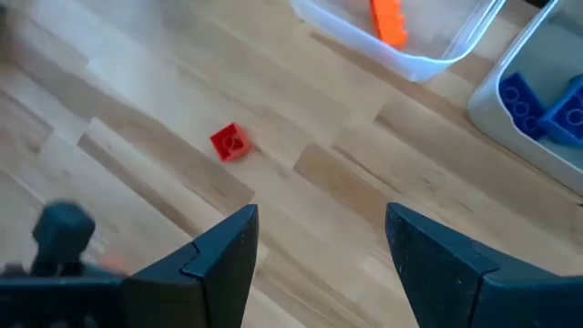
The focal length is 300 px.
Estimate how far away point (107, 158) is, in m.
0.368
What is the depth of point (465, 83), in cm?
30.6
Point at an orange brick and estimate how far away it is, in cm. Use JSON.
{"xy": [387, 21], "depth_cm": 28.4}
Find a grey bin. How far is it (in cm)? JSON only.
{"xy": [488, 103], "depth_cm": 24.2}
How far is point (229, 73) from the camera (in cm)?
34.8
